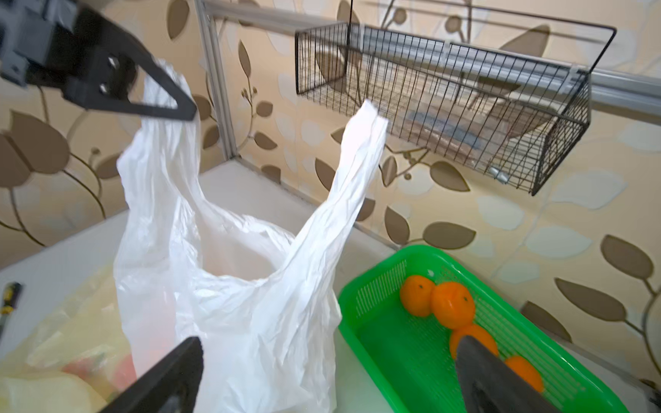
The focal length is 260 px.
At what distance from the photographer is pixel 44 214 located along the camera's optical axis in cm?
59.5

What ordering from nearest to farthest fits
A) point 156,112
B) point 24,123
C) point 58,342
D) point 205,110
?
point 156,112 → point 58,342 → point 24,123 → point 205,110

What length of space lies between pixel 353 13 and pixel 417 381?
62.3 cm

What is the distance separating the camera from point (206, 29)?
2.324 feet

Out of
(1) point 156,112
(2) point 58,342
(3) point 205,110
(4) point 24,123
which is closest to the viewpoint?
(1) point 156,112

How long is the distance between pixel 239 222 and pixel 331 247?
17.8 cm

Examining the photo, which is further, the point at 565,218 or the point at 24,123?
the point at 24,123

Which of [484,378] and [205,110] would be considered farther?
[205,110]

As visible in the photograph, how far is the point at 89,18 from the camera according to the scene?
0.189 meters

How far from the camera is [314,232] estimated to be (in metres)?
0.179

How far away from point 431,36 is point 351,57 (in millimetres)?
150

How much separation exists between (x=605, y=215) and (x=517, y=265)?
0.158m

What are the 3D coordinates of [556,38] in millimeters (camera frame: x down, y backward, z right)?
(-209, -348, 302)

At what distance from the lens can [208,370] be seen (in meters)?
0.248

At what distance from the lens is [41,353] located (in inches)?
16.27

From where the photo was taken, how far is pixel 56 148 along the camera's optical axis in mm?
566

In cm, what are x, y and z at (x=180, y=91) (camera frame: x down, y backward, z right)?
(-9.9, -23.4, -13.9)

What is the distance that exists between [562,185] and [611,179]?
2.12 inches

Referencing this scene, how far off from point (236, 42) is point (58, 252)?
640mm

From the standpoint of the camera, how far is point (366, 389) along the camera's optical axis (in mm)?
419

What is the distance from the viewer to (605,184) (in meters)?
0.394

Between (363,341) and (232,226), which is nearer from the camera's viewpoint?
(232,226)

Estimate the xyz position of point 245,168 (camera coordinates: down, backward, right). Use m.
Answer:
(-0.124, -0.884, -0.294)
